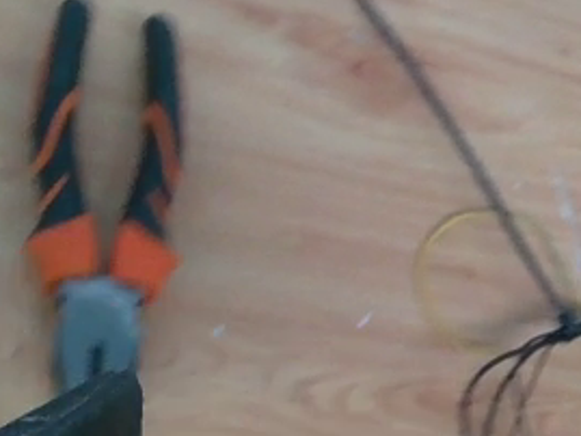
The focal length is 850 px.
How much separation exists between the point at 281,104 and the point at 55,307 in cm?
14.8

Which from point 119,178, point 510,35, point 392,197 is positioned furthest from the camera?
point 510,35

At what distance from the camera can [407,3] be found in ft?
1.554

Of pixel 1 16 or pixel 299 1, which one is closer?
pixel 1 16

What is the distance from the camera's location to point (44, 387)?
0.312 m

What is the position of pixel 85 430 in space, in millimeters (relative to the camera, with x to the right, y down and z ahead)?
(-30, 31, 126)

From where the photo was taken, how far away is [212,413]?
1.070ft

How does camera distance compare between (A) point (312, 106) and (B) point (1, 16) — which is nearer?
(B) point (1, 16)

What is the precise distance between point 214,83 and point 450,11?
0.513 ft

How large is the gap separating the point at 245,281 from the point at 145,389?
64 millimetres

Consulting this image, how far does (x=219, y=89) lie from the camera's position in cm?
40.4

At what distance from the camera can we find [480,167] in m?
0.432

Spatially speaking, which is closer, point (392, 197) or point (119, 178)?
point (119, 178)

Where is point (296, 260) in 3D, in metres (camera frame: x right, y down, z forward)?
(0.003, 0.019, 0.372)

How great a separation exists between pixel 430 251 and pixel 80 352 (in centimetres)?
16.9

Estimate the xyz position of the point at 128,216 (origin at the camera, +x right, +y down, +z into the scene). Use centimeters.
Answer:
(-6.2, 0.0, 33.8)

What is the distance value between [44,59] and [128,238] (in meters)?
0.102

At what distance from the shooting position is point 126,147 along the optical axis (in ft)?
1.222

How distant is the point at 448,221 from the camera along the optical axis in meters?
0.408

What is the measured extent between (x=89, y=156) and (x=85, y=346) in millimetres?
91

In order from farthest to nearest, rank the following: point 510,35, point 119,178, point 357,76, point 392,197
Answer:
point 510,35
point 357,76
point 392,197
point 119,178

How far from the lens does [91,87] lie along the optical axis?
382mm

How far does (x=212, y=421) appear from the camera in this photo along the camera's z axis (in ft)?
1.064
